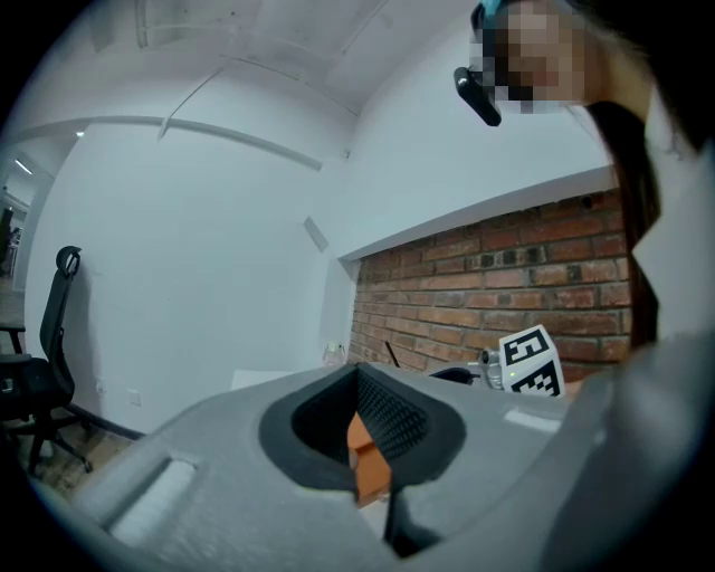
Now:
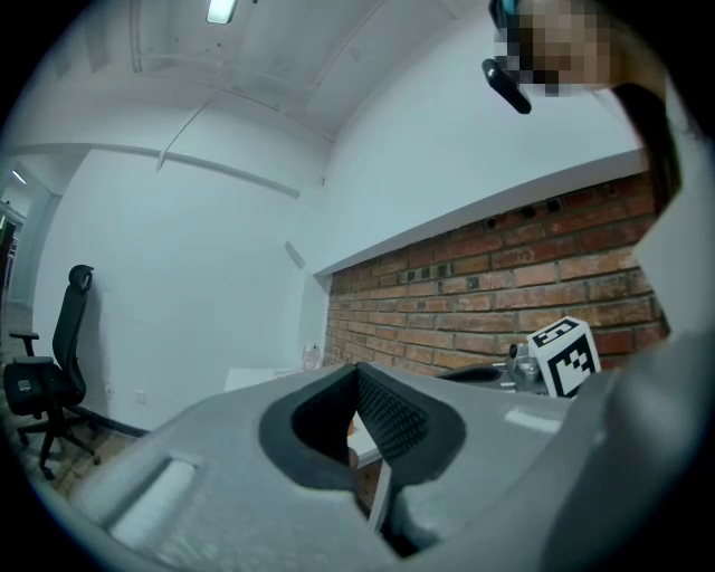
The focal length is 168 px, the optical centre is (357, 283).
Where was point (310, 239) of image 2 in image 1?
[335, 217]
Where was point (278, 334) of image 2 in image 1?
[295, 329]
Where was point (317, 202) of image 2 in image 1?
[343, 176]
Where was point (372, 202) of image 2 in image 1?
[432, 164]
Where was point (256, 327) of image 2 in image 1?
[268, 320]
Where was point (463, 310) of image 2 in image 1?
[563, 307]
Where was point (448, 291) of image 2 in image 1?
[543, 282]
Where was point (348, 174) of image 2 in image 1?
[384, 141]
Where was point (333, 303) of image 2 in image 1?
[362, 293]
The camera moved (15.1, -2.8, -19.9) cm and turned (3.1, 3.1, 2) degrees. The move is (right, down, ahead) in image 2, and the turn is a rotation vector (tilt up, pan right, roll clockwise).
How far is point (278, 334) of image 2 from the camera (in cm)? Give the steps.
In image 1: (295, 329)
Lens distortion: small
Corrected for the turn = (295, 329) rotated by (-3.1, -3.1, -2) degrees = (285, 342)
Parallax in y = 342 - 334 = 8 px, too small to triangulate
Depth by eye ≈ 113.3 cm
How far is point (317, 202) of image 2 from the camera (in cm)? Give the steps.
In image 1: (343, 176)
Lens distortion: too large to triangulate
Depth by eye ≈ 132.7 cm
